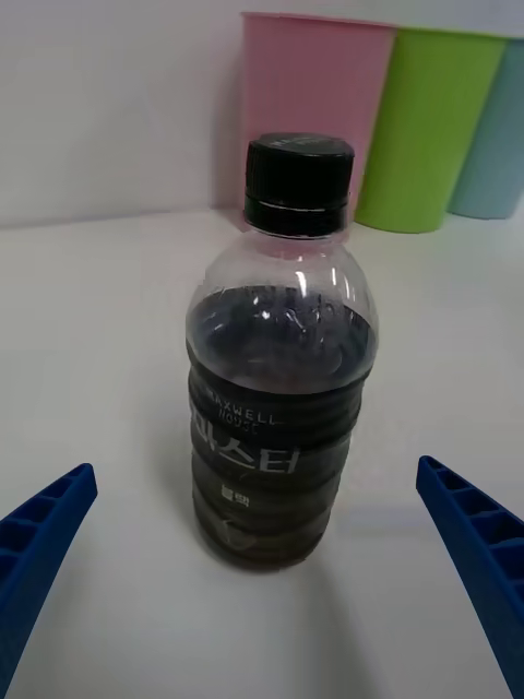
From the lens, the lime green bin near (443, 132) is about 51.0 centimetres away.
The estimated depth of the pink bin near (312, 109) from the camera is 42.7 centimetres.
In this image, the light blue bin near (490, 141) is behind the PET bottle near (281, 371) by roughly 45.3 centimetres.
Behind the point at (350, 536), at a greater camera distance, sits the point at (120, 330), by 13.4 centimetres.
